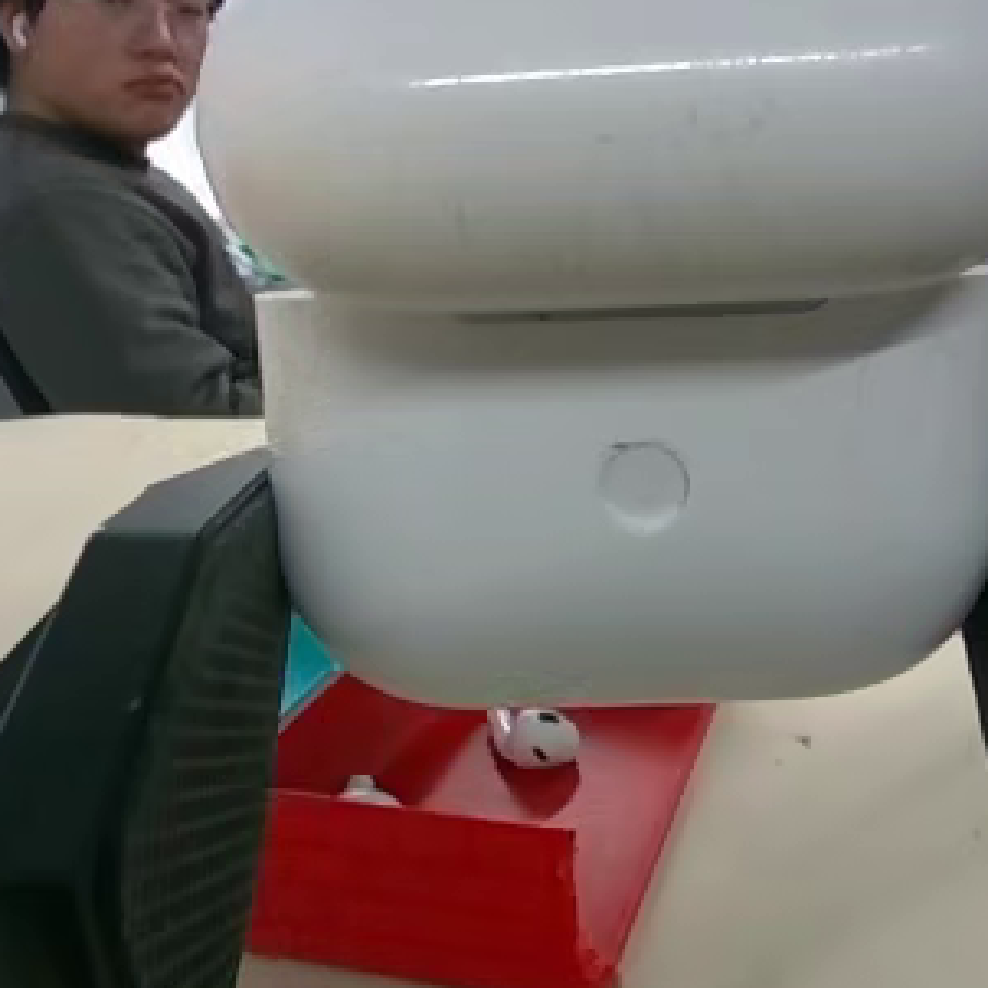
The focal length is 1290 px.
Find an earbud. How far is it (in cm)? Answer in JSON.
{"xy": [534, 737], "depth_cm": 31.7}
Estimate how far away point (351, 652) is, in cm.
9.2
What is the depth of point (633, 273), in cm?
7.6
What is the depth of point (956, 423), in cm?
8.4
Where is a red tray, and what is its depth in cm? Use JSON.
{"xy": [498, 881], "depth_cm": 23.2}
